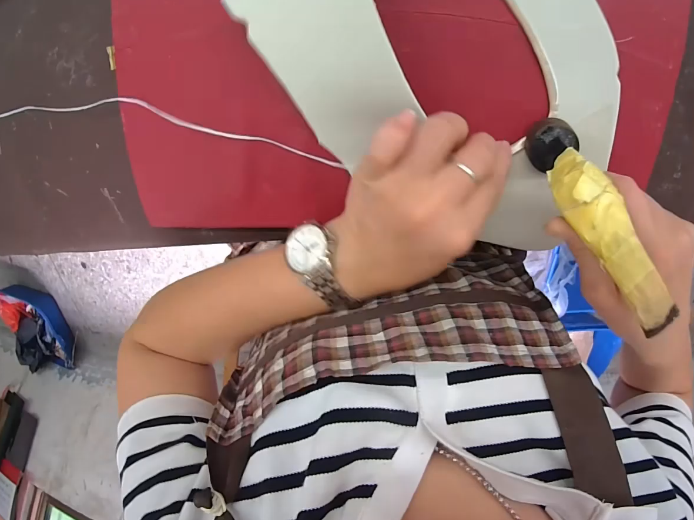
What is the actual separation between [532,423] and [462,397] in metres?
0.044

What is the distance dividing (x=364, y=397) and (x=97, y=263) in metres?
1.464

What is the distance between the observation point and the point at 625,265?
121mm

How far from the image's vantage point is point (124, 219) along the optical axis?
0.932 feet

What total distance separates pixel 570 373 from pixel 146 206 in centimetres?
33.0

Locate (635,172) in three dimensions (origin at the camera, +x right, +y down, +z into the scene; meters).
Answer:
(0.212, -0.068, 0.202)

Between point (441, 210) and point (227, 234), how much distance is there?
0.187 m

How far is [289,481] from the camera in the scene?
156 mm

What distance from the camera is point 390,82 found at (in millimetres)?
166

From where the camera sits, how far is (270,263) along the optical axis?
25.4 cm

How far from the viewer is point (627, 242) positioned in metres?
0.121

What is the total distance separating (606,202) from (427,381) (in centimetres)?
13.3

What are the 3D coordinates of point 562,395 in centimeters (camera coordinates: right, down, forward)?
(12.2, 8.0, 17.2)

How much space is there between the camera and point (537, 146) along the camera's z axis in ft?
0.629

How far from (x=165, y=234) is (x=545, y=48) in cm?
32.1

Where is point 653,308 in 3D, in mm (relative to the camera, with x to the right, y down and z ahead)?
(123, 21, 108)

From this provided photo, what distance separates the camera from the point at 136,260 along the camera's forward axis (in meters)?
1.200

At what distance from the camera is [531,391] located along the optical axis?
0.583 ft
